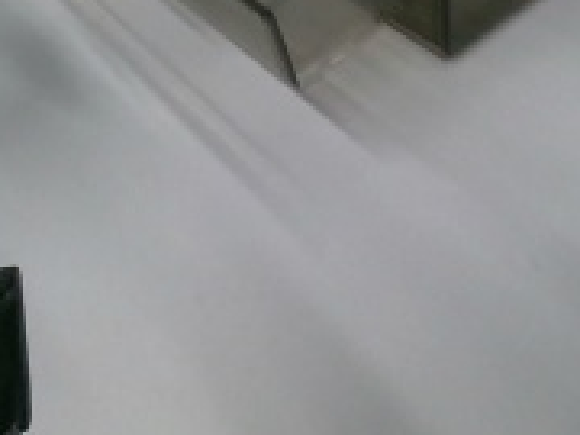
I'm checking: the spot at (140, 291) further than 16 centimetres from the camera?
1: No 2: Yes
2
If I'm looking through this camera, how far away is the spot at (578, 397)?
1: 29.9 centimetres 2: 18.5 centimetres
2
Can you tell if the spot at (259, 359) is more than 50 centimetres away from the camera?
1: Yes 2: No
2
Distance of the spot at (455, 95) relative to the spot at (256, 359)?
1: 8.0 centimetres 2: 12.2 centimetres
2
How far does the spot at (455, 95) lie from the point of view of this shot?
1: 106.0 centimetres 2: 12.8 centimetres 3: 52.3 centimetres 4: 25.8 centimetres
4
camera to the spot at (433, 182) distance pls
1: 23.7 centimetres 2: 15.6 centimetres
1
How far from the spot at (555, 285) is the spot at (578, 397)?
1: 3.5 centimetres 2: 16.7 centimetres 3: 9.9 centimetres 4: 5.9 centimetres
1
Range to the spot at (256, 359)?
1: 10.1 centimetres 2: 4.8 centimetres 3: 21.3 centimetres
3
